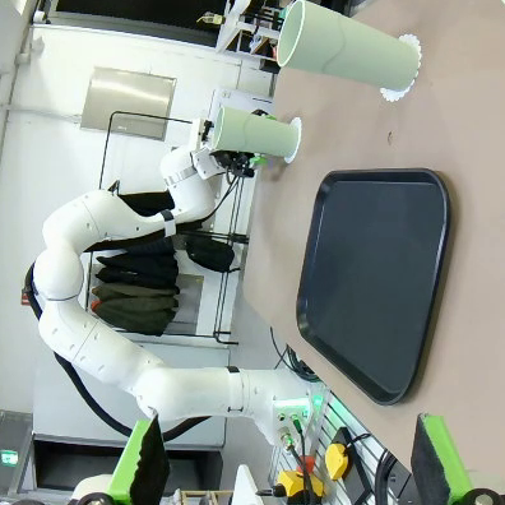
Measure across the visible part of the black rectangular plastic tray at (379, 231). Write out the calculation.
True span: about 26.5 cm
Edges: (351, 378), (390, 169)
Span in the image = sqrt((390 - 351)^2 + (378 - 169)^2) = 213 px
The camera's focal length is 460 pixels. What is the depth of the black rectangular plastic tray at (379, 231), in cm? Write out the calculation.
Distance from the camera = focal length * true span / span in the image = 460 * 26.5 / 213 = 57.2 cm
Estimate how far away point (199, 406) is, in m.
0.927
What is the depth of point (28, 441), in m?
4.542
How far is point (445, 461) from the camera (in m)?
0.128
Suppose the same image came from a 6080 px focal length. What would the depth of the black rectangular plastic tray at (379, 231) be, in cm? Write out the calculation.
Distance from the camera = focal length * true span / span in the image = 6080 * 26.5 / 213 = 756.4 cm
